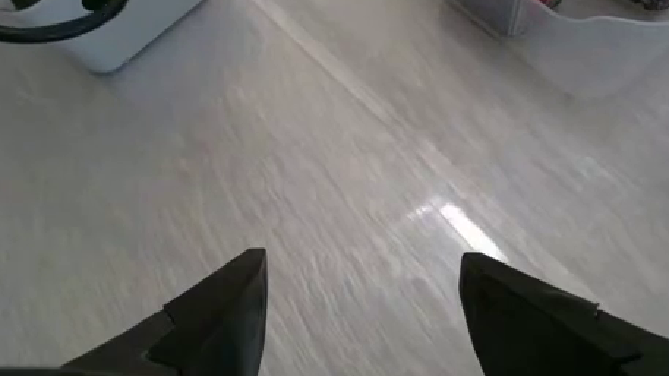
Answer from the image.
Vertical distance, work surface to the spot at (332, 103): 0.0 cm
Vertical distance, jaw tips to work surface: 16.8 cm
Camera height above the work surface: 27.6 cm
